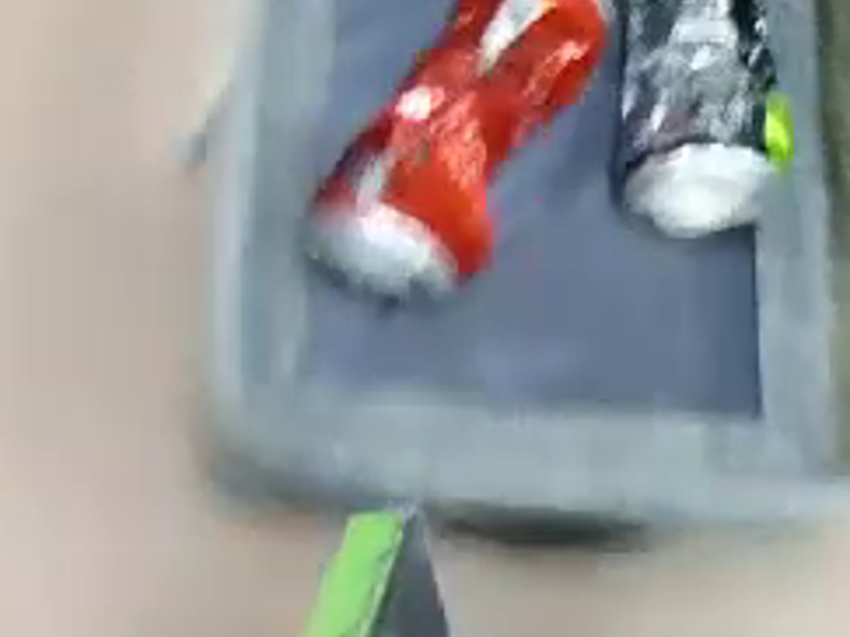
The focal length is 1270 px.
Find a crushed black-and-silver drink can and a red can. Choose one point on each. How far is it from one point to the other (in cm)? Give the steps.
Crushed black-and-silver drink can: at (701, 106), depth: about 41.9 cm
Red can: at (397, 215), depth: about 38.5 cm
Gap across the image: about 10.3 cm
Depth gap = 41.9 - 38.5 = 3.4 cm
Total distance = sqrt(gap across the image^2 + depth gap^2) = sqrt(10.3^2 + 3.4^2) = 10.8 cm
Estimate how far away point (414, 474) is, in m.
0.321
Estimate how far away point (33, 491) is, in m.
0.369
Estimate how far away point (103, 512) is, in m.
0.374
